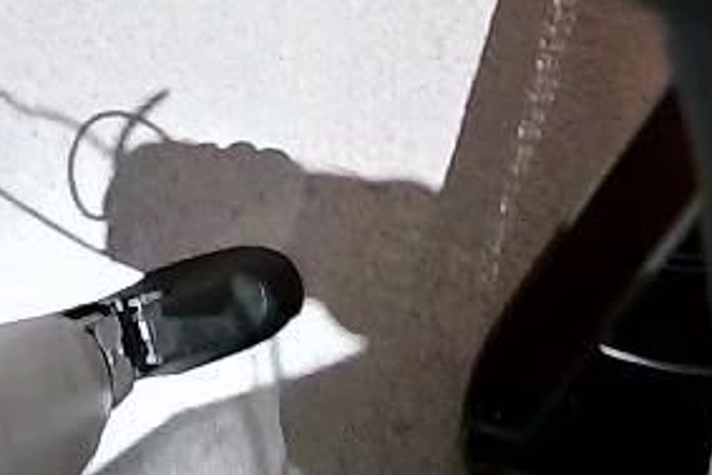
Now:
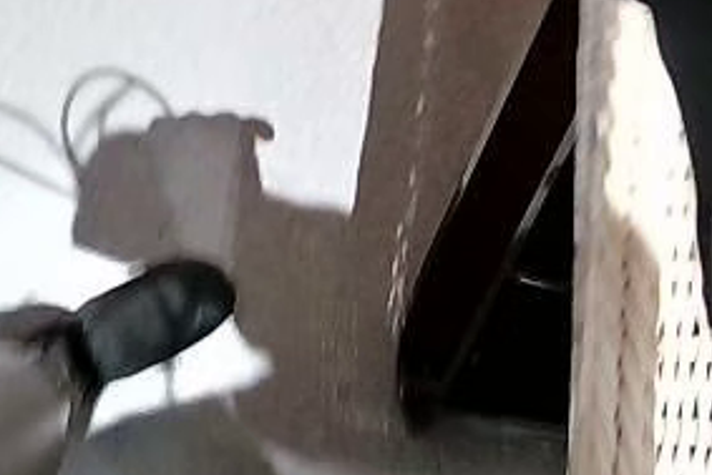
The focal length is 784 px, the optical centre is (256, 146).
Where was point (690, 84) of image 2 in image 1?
on the gripper
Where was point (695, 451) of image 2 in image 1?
out of view
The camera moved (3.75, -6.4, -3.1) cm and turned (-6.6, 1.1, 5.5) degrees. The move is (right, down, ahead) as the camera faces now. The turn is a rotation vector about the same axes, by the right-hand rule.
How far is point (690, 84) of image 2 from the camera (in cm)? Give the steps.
In image 1: it moves with the camera, so can't triangulate
Depth ≈ 7.0 cm
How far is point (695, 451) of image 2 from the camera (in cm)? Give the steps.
In image 1: out of view, so can't triangulate
Depth ≈ 23.2 cm
